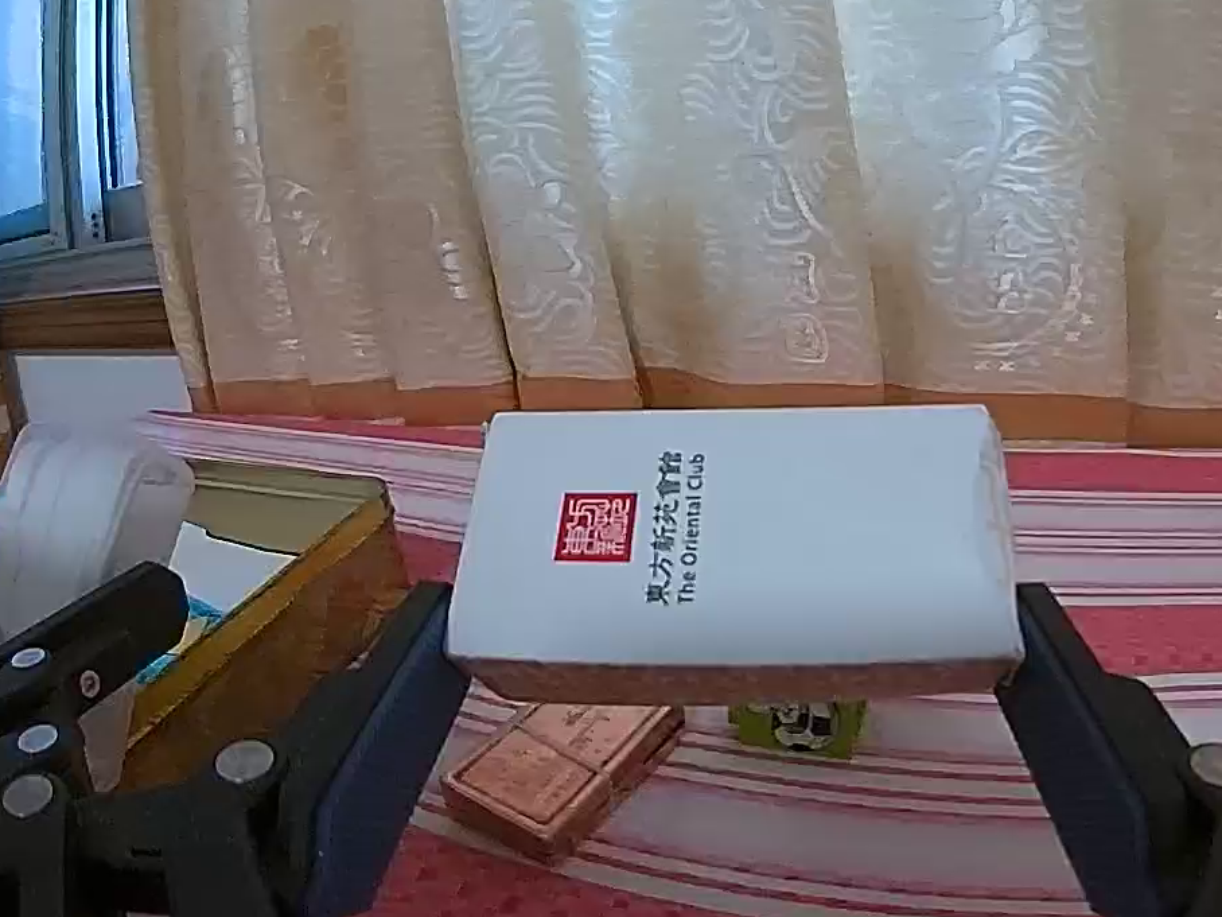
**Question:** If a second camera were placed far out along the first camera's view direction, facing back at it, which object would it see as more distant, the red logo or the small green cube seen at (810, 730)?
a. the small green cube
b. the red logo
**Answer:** b

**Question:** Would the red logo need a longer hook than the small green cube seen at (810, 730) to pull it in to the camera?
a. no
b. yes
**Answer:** a

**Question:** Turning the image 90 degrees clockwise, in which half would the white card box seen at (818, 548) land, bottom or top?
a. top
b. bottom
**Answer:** b

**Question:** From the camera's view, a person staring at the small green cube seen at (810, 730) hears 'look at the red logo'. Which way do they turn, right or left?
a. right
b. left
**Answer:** b

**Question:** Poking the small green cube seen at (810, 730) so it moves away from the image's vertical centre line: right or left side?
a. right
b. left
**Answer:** b

